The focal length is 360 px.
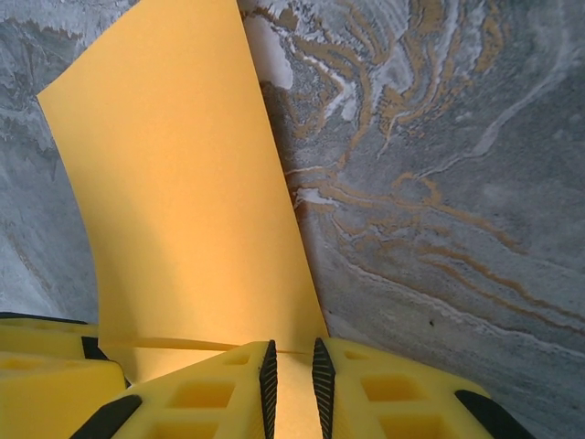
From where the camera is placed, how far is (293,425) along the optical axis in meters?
0.102

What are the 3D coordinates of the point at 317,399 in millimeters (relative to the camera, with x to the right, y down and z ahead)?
(6, 46, 91)

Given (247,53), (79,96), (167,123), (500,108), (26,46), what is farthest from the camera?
(26,46)

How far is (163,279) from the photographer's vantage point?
12.7 cm

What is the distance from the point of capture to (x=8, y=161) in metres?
0.198

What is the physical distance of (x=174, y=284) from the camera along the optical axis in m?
0.123

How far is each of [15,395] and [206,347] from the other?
0.168 ft

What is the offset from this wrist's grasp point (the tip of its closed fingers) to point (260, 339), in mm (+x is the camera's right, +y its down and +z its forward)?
(-11, -1, 10)

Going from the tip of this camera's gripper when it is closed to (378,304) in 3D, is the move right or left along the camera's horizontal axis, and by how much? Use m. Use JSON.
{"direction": "right", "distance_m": 0.018}

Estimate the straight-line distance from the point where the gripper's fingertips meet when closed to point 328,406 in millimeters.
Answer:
16

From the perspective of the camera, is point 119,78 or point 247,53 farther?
point 119,78

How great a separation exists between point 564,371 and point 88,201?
16.4cm

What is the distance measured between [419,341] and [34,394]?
104mm

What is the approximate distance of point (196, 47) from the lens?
3.75 inches

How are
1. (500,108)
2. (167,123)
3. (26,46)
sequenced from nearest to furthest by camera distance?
(500,108) → (167,123) → (26,46)

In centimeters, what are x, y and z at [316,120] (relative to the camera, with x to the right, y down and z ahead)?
(0.5, -2.3, 8.2)

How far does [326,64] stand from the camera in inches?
3.06

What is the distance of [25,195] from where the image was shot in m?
0.194

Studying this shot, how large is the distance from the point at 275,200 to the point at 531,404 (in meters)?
0.068

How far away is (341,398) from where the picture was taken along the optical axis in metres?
0.064

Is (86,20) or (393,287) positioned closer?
(393,287)

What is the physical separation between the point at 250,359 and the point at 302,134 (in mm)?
52

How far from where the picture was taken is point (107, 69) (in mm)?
120

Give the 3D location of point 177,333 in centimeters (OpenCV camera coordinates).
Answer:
(-4.2, 4.1, 12.7)

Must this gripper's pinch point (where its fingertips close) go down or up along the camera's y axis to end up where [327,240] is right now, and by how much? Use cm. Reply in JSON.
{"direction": "up", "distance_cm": 3.1}

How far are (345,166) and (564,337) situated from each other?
0.052 m

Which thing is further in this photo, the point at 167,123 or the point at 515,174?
the point at 167,123
